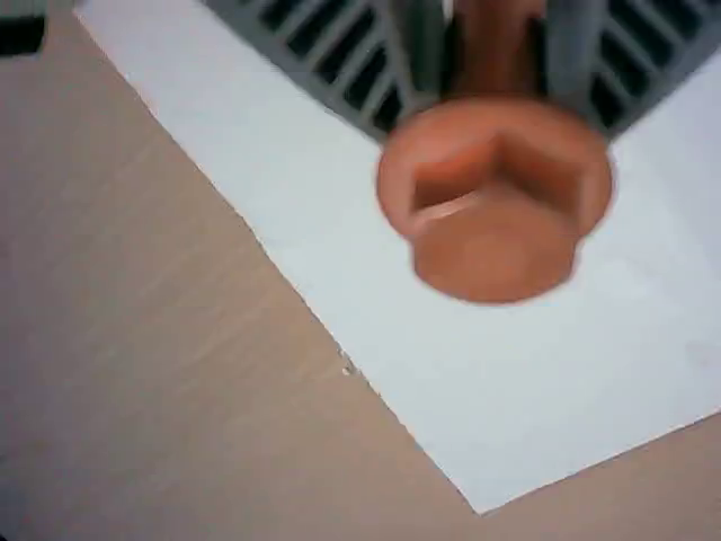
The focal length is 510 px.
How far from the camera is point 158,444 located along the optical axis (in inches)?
12.94

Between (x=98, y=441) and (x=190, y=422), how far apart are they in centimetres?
5.5

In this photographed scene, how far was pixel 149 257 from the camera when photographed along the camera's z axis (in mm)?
380

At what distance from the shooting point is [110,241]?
379 mm

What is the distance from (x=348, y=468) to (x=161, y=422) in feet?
0.426

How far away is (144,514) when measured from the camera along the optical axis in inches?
12.14

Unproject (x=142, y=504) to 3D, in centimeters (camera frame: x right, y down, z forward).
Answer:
(-13.2, 14.2, 31.1)

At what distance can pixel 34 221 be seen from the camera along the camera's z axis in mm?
368

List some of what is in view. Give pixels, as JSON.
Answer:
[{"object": "held bolt", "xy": [497, 203]}]

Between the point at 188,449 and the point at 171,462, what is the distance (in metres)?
0.012

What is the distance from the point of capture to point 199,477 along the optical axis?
1.070 ft

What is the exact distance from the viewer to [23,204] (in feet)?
1.205

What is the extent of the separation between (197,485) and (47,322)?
0.150 metres

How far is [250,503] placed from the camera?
12.87 inches

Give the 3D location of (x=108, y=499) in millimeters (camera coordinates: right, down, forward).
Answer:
(-151, 138, 307)
